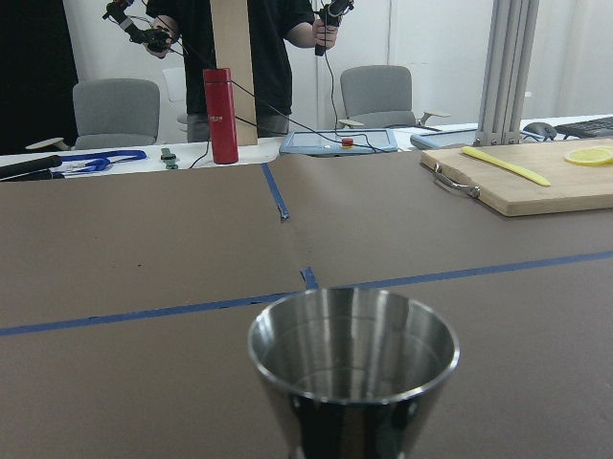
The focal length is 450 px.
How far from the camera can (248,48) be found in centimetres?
119.7

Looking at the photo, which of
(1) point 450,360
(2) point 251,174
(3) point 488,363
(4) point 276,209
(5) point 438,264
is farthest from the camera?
(2) point 251,174

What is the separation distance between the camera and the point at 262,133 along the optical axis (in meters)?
1.486

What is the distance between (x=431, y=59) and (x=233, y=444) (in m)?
2.766

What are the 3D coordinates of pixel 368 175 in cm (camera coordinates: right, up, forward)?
(8.7, 8.1, 63.5)

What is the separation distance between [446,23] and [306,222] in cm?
253.3

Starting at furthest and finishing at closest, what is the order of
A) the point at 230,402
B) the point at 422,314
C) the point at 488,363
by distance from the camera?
1. the point at 488,363
2. the point at 230,402
3. the point at 422,314

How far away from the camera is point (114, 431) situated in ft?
0.768

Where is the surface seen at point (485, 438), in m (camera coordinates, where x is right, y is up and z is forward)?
(0.089, -0.104, 0.223)

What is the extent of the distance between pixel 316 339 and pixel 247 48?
1140 mm

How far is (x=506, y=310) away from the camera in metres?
0.323

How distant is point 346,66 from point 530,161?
210.1 cm

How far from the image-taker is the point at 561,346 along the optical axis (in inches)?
11.21

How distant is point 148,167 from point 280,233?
757 millimetres

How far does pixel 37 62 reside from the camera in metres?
2.049

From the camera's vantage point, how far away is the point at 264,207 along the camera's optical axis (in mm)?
529

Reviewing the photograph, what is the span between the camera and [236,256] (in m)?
0.416

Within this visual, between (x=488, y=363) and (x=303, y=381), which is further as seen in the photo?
(x=488, y=363)

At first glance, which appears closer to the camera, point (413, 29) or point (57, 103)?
point (57, 103)

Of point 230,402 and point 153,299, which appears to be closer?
point 230,402

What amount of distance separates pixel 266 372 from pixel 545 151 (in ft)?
2.078

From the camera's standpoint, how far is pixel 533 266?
0.382 m

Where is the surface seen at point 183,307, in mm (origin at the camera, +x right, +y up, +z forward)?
(-95, -58, 341)
